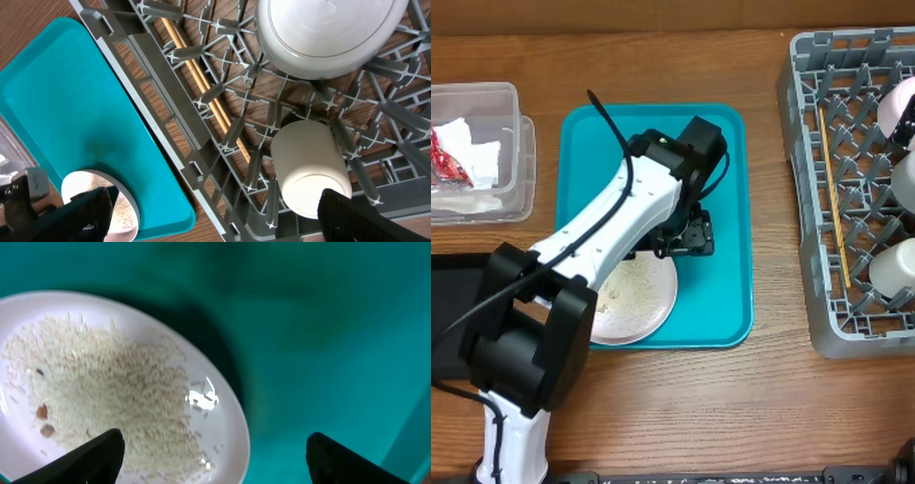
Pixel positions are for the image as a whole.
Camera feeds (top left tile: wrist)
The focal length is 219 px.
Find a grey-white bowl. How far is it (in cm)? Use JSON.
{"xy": [329, 33], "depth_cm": 15.4}
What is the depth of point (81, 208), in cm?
7.5
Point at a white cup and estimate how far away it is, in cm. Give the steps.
Location: (309, 165)
Endpoints: (276, 179), (342, 158)
Apparent size = √((342 − 276)² + (179 − 158)²) = 69 px
Real size ≈ 6.2 cm
Depth = focal length × real size ÷ apparent size = 219 × 6.2 ÷ 69 = 19.7 cm
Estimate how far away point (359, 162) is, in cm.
24.7
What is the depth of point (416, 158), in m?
0.213
